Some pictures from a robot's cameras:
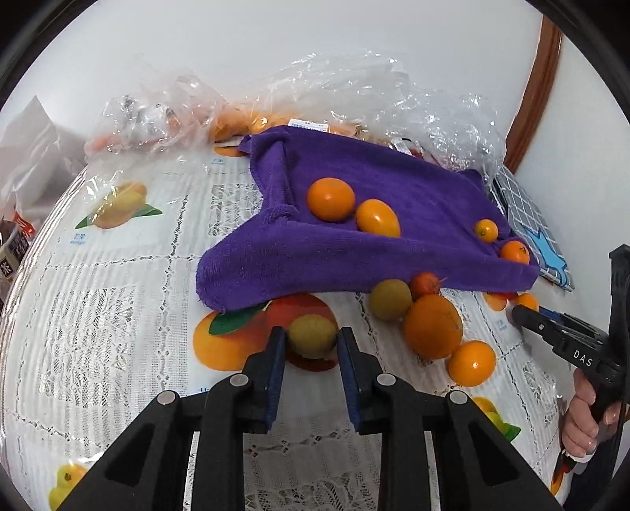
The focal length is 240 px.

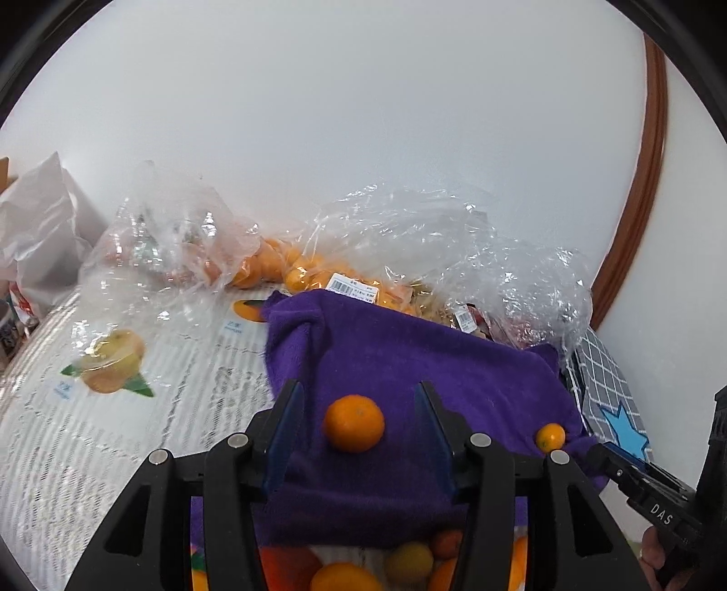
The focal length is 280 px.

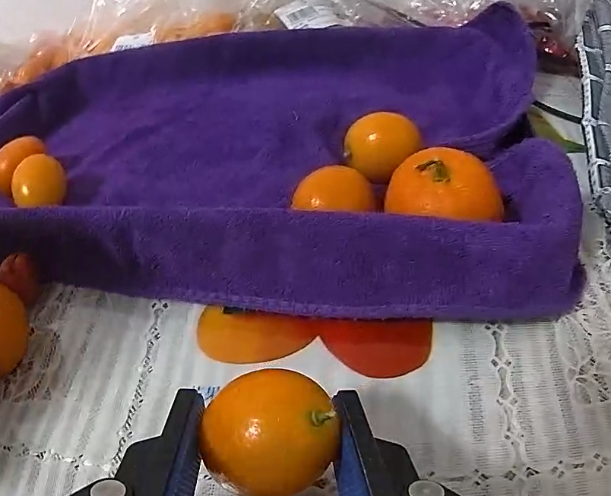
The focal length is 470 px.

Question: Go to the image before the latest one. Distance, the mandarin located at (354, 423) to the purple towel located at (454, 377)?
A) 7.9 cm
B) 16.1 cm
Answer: B

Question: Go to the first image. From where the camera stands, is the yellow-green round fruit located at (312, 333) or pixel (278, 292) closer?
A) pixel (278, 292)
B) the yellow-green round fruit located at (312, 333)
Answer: B

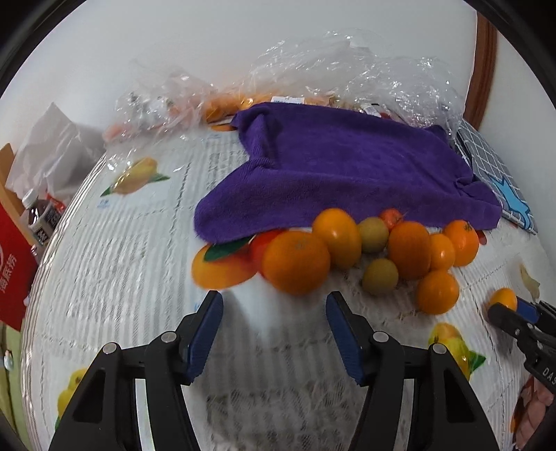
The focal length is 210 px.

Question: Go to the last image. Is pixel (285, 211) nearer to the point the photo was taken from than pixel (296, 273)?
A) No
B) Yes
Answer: A

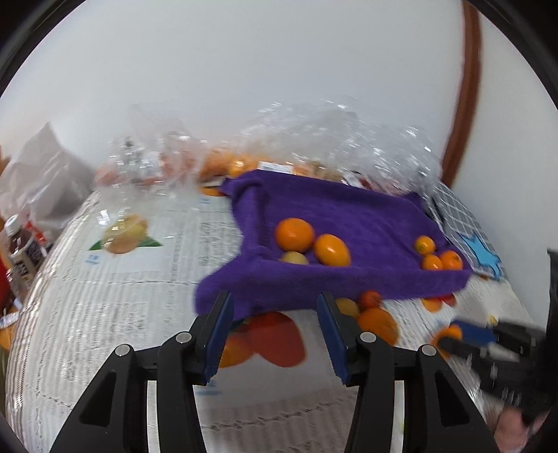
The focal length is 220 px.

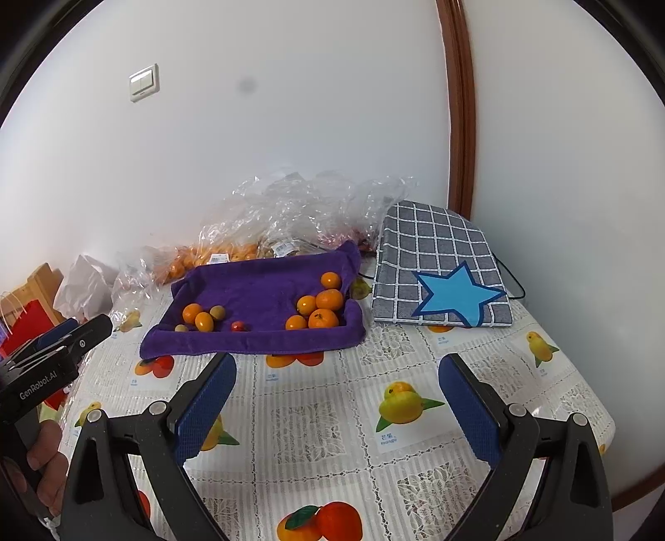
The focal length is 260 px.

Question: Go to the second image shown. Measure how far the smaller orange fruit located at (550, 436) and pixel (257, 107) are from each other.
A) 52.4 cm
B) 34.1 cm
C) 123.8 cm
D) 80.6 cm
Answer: A

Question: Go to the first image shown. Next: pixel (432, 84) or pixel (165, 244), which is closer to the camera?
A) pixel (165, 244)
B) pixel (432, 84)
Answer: A

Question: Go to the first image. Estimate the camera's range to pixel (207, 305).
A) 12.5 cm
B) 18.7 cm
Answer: A

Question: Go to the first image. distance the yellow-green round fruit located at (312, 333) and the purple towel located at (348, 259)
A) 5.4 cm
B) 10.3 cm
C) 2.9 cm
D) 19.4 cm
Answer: A

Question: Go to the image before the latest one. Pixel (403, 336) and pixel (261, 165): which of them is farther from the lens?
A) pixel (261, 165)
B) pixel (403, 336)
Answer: A

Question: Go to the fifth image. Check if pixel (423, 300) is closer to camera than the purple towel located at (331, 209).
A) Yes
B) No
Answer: A

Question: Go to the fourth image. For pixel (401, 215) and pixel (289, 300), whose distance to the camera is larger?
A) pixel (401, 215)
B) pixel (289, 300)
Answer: A

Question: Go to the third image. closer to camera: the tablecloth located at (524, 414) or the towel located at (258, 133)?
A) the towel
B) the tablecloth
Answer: B

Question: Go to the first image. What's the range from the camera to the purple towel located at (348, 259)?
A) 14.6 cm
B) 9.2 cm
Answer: A

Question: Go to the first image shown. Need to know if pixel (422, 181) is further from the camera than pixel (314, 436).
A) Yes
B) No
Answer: A

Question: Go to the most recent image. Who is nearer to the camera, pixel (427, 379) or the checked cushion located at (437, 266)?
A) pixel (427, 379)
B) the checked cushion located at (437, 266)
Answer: A

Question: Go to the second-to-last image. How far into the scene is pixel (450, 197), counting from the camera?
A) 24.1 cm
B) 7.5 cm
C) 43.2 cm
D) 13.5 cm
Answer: C

